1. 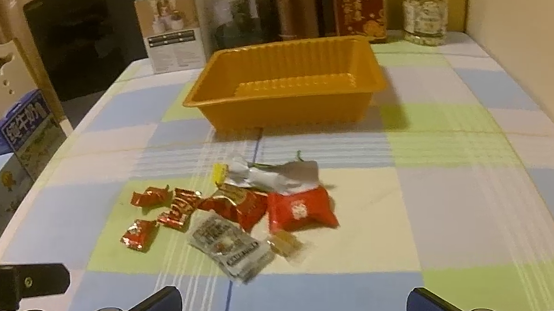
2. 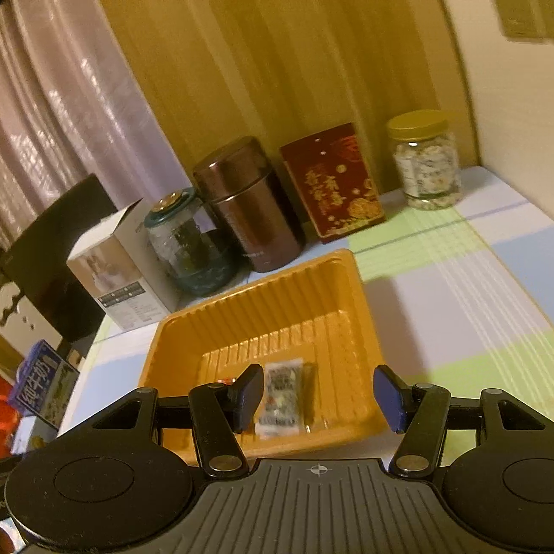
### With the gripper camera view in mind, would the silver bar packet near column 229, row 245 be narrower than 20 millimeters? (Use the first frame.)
No

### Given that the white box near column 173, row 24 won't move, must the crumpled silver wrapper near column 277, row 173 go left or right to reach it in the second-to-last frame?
left

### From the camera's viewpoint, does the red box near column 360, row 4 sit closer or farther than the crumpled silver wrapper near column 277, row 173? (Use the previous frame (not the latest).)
farther

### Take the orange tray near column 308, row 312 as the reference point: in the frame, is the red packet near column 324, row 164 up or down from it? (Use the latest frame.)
up

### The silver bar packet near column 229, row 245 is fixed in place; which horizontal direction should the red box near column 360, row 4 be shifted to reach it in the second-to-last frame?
left

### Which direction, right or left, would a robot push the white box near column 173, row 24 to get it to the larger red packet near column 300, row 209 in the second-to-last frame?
right

